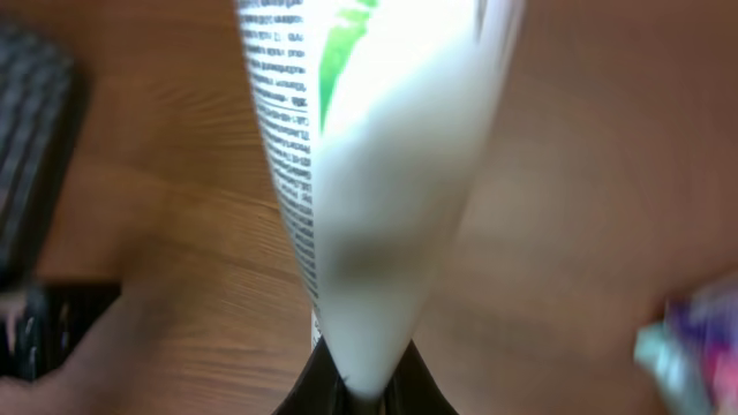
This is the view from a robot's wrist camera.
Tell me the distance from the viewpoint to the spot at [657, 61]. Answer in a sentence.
The spot at [657, 61] has a depth from the camera of 374 millimeters.
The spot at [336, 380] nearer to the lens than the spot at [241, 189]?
yes
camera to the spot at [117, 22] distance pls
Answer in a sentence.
The spot at [117, 22] is at a depth of 526 millimeters.
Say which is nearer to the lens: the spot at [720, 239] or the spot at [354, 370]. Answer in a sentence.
Comparing the spot at [720, 239] and the spot at [354, 370], the smaller distance from the camera belongs to the spot at [354, 370].
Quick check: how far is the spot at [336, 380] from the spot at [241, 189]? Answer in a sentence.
The actual distance between the spot at [336, 380] and the spot at [241, 189] is close to 417 millimeters.
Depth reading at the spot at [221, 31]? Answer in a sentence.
As far as I can tell, the spot at [221, 31] is 487 millimeters from the camera.
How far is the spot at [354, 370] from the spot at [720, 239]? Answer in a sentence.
A straight line from the spot at [354, 370] to the spot at [720, 239] would be 434 millimeters long.
